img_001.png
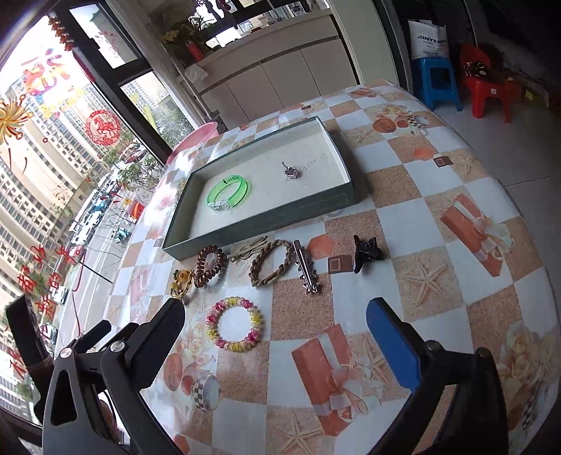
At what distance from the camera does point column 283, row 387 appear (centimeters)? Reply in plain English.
The scene depth at point column 283, row 387 is 16.4 centimeters.
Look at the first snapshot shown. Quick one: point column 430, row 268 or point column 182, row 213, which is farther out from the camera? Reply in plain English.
Seen from the camera, of point column 182, row 213 and point column 430, row 268 the further one is point column 182, row 213.
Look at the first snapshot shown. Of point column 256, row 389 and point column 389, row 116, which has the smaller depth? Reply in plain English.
Between point column 256, row 389 and point column 389, row 116, the one closer to the camera is point column 256, row 389.
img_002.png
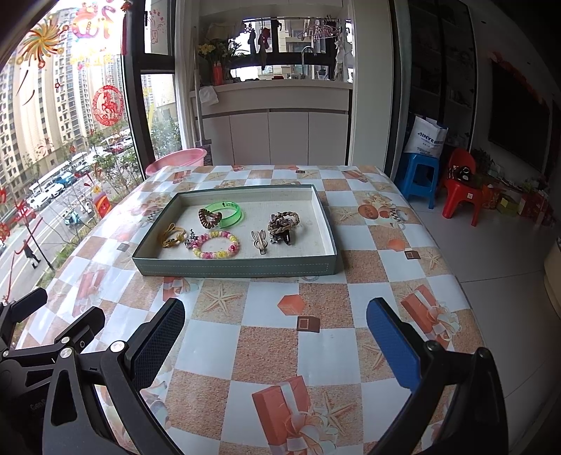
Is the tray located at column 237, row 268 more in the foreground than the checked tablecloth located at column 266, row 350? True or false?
false
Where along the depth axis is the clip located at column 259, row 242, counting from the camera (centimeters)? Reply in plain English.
From where the picture was taken, the clip located at column 259, row 242 is about 33.3 centimeters away.
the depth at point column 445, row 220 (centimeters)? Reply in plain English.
Point column 445, row 220 is at a depth of 135.8 centimeters.
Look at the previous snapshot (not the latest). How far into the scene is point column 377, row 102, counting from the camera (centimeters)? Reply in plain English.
Point column 377, row 102 sits 35.0 centimeters from the camera.
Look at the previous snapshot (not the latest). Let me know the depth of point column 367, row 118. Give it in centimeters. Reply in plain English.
The z-distance from the camera to point column 367, row 118 is 33.6 centimeters.
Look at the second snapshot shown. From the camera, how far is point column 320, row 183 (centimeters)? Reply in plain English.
Looking through the camera, point column 320, row 183 is about 50.5 centimeters away.
